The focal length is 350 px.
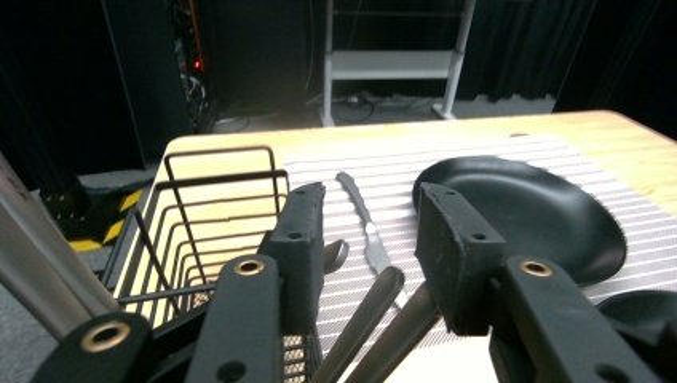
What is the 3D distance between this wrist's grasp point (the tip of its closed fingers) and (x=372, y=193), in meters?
0.314

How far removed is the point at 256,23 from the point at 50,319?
1.710 m

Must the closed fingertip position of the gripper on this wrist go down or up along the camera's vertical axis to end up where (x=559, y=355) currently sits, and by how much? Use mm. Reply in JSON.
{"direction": "down", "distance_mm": 16}

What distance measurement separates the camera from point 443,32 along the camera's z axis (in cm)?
197.5

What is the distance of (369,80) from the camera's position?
2.187 m

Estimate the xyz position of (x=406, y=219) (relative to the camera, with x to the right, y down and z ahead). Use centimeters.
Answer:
(7.6, 3.1, 39.0)

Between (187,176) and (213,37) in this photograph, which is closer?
(187,176)

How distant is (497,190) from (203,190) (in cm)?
35.8

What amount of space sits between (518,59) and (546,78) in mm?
303

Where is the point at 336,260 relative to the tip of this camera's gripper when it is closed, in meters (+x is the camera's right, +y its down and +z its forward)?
(-0.012, 0.019, 0.016)

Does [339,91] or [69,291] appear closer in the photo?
[69,291]

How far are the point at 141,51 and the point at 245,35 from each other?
0.557 m

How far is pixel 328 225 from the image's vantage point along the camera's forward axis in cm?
37.6

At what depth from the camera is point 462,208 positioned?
0.086m

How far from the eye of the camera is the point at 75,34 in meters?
1.019

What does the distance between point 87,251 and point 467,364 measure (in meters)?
1.239

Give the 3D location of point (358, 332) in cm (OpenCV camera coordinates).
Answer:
(0.6, 4.5, 11.0)

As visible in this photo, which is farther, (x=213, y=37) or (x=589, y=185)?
(x=213, y=37)

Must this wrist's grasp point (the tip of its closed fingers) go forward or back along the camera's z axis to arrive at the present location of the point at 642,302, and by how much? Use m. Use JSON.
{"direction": "forward", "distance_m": 0.158}

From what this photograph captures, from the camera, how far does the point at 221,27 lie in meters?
1.697

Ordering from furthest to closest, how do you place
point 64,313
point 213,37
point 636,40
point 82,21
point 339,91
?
point 339,91
point 213,37
point 636,40
point 82,21
point 64,313

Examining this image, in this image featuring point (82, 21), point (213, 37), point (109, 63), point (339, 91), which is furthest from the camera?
point (339, 91)

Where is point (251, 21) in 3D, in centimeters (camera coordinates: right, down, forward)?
(-40.2, -78.8, 158.7)

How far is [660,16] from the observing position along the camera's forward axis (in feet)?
3.804

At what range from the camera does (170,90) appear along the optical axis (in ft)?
4.360

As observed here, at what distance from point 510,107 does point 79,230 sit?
239.7cm

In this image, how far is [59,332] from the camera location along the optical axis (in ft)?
0.334
